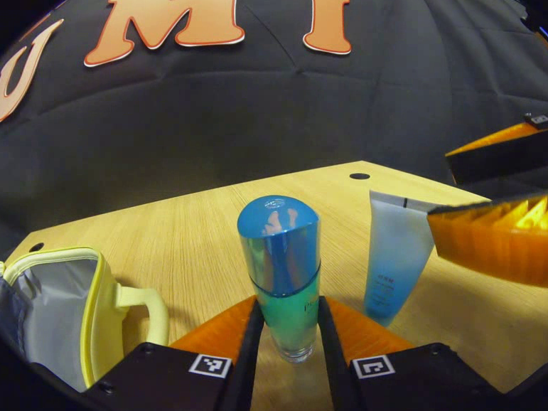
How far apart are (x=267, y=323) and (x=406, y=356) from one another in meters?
0.09

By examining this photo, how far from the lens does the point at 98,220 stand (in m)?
0.48

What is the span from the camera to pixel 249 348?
84 mm

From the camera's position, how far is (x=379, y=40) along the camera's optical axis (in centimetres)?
50.0

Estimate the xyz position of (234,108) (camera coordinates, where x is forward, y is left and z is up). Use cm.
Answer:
(49.5, 9.9, 26.2)

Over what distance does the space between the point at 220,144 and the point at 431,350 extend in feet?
1.86

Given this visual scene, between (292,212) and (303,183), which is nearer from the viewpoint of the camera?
(292,212)

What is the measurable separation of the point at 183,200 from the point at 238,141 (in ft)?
0.71

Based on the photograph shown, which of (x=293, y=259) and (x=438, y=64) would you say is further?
(x=438, y=64)

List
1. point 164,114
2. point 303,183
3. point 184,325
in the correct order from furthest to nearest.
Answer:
point 303,183 > point 164,114 > point 184,325

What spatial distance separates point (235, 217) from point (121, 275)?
237 millimetres

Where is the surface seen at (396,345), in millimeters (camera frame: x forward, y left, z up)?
(74, -54, -74)

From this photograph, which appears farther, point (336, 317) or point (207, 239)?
point (207, 239)

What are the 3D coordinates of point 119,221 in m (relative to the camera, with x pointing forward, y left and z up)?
(0.458, 0.376, -0.045)

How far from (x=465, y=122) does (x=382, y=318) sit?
3.168 ft

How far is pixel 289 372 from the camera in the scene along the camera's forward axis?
5.34 inches

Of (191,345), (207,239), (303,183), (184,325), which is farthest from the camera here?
(303,183)

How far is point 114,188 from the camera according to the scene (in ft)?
1.58

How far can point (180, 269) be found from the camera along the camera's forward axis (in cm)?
28.0

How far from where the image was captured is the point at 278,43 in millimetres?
432

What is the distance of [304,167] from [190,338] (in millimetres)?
625

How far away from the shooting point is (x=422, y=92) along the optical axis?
656 mm

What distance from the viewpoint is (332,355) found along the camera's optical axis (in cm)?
7.7
